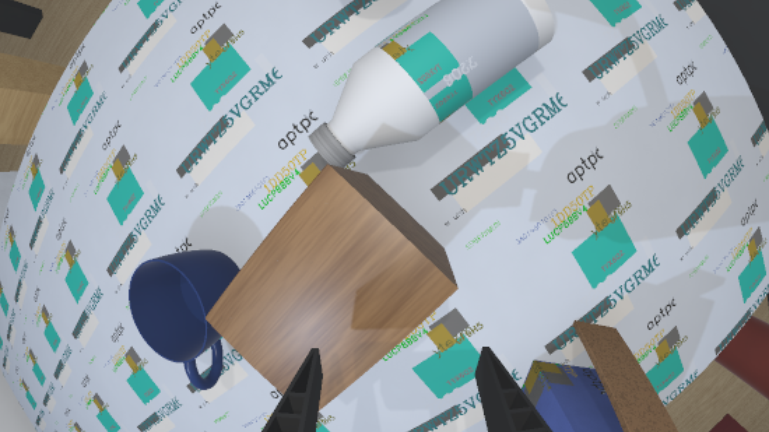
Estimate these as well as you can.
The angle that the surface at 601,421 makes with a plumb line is 0°.
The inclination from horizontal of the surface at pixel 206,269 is 87°.
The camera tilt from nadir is 8°.
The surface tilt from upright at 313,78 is 90°.
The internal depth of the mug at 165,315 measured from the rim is 6.0 cm.
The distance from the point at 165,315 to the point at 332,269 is 19.0 cm.
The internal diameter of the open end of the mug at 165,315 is 7.4 cm.
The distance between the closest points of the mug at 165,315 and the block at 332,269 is 2.7 cm.
